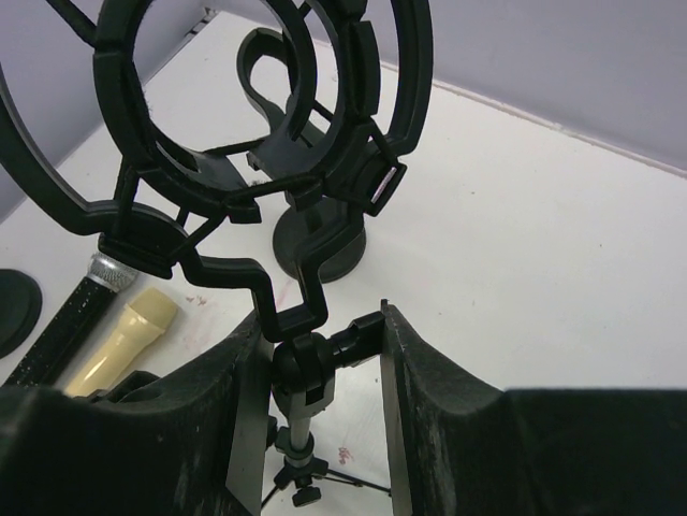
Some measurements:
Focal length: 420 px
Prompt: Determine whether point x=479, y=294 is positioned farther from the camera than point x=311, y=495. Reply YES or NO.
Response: YES

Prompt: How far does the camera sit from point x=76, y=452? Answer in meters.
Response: 0.040

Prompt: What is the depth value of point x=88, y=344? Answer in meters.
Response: 0.469

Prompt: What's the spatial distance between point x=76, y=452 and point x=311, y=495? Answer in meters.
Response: 0.317

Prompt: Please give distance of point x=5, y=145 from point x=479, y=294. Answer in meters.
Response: 0.440

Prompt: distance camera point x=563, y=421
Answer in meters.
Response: 0.033

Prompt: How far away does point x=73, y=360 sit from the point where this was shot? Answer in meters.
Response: 0.462

